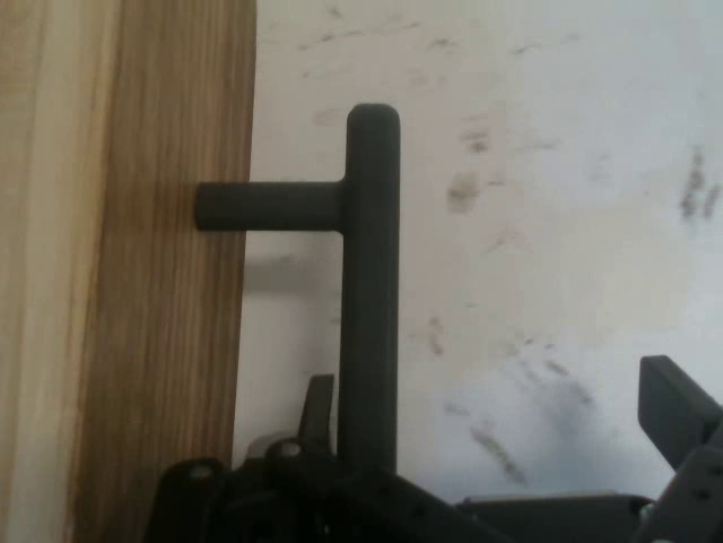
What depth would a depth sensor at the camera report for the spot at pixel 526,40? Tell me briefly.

Looks like 258 millimetres.

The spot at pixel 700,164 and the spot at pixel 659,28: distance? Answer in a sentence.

It's about 54 millimetres.

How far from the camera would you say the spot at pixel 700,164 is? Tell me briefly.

Maybe 242 millimetres.

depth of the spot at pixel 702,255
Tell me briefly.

Somewhere near 235 millimetres.

